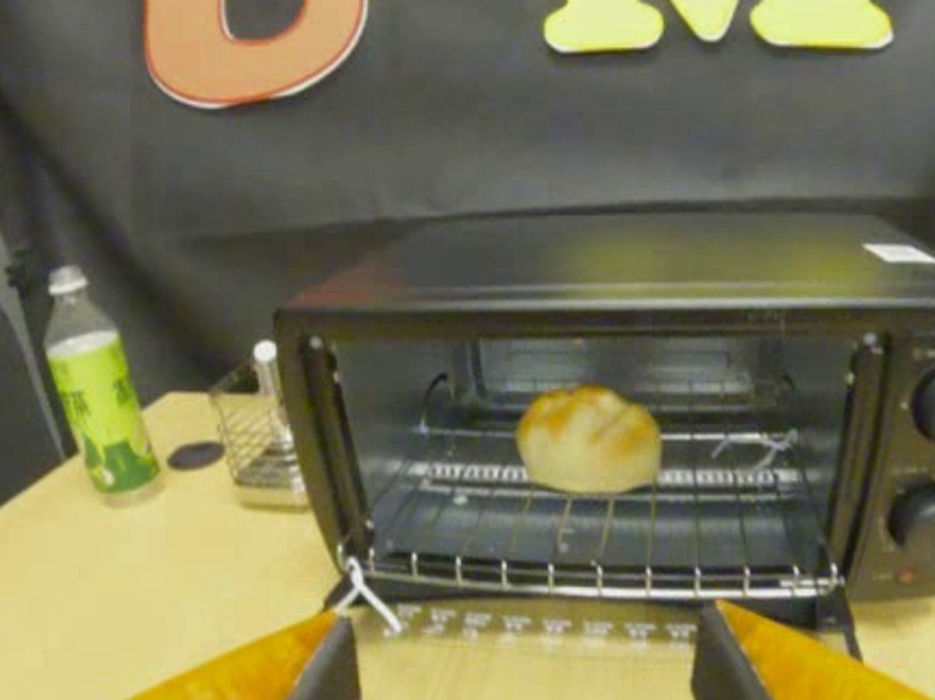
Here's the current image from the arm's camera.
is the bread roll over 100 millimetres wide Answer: No
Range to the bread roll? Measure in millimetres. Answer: 332 millimetres
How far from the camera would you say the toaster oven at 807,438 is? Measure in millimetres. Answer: 353 millimetres
